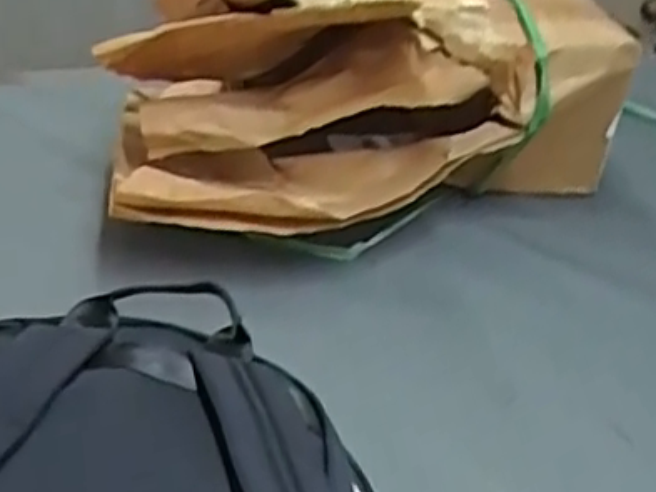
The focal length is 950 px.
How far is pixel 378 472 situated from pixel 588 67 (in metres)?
0.410

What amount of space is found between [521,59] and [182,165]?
296 millimetres

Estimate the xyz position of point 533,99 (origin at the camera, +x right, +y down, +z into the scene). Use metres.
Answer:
(0.171, -0.123, 0.800)

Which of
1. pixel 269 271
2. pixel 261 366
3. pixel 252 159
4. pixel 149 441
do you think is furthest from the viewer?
pixel 252 159

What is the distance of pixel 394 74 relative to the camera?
0.807 metres

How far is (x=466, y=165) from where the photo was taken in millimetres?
808

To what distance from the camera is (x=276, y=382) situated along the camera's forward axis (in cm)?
58.8

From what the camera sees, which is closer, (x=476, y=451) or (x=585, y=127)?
(x=476, y=451)

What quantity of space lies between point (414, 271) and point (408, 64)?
7.02 inches

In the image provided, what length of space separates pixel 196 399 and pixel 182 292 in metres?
0.110

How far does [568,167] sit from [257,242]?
0.311m

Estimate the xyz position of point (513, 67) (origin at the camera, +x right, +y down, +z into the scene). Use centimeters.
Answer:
(15.1, -14.6, 78.2)

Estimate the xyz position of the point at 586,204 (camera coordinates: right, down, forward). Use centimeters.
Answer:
(24.0, -3.9, 89.3)

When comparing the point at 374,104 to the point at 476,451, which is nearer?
the point at 476,451

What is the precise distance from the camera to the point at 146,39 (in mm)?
743

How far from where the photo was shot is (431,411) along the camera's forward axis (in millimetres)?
641

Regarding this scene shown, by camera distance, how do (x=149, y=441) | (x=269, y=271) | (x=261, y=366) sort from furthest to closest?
(x=269, y=271)
(x=261, y=366)
(x=149, y=441)

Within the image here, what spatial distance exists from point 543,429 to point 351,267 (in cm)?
19.9

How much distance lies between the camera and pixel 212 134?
788 millimetres

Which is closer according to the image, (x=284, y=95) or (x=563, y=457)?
(x=563, y=457)

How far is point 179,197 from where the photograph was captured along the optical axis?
0.741 meters

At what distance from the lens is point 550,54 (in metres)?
0.796

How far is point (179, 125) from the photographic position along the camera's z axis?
0.798m
